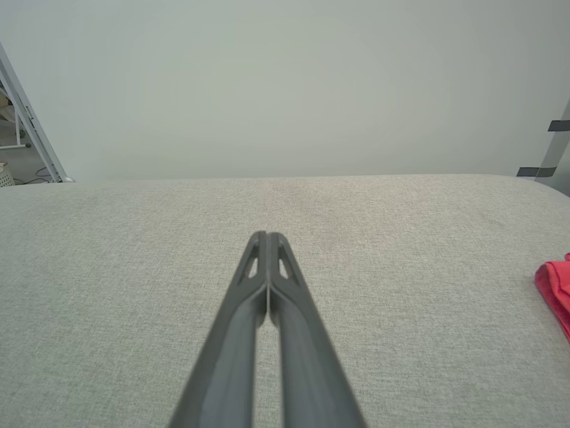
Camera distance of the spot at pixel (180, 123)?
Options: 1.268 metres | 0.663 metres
0.663 metres
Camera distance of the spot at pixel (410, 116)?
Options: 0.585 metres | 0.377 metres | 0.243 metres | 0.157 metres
0.585 metres
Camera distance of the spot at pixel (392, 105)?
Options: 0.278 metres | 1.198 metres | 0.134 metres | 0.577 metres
0.577 metres
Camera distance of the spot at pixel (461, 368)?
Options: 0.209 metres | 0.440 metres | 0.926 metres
0.209 metres
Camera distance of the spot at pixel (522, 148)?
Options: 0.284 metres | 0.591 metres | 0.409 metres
0.591 metres
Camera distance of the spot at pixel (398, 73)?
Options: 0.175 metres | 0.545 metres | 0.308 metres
0.545 metres
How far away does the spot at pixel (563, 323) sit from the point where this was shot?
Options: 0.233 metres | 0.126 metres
0.233 metres
